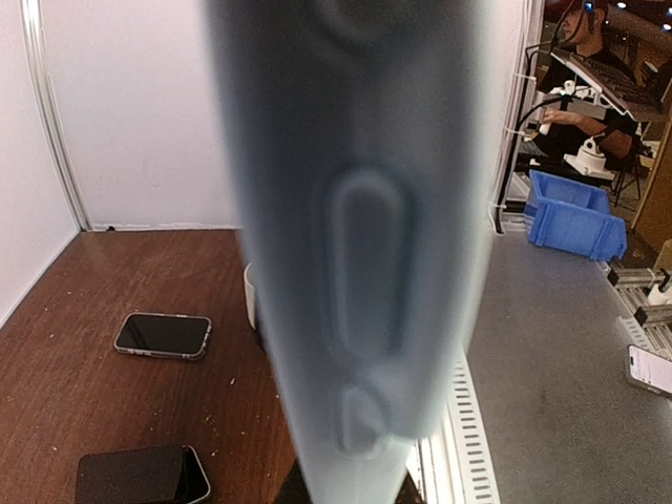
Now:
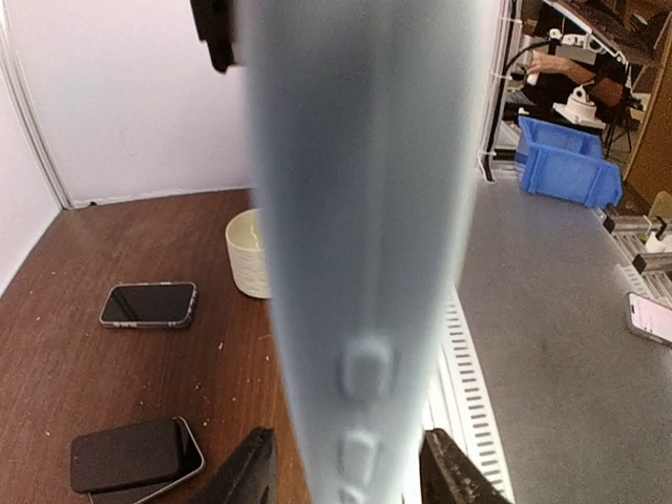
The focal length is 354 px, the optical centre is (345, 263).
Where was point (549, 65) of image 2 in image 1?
[562, 116]
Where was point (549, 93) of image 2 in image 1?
[560, 145]
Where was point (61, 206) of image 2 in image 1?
[80, 227]
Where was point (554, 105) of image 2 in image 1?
[565, 156]
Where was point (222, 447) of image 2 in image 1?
[228, 477]
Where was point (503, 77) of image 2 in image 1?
[516, 132]
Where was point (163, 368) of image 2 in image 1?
[175, 397]
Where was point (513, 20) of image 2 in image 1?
[528, 77]
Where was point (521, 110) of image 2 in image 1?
[532, 161]
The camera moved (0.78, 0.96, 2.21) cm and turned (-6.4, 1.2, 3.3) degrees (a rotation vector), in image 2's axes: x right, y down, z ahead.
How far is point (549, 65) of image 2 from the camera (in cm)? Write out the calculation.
In image 1: (562, 116)
Lens distortion: too large to triangulate
Estimated depth ≈ 89.5 cm
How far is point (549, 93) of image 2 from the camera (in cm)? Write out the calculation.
In image 1: (560, 145)
Lens distortion: too large to triangulate
Estimated depth ≈ 106.3 cm
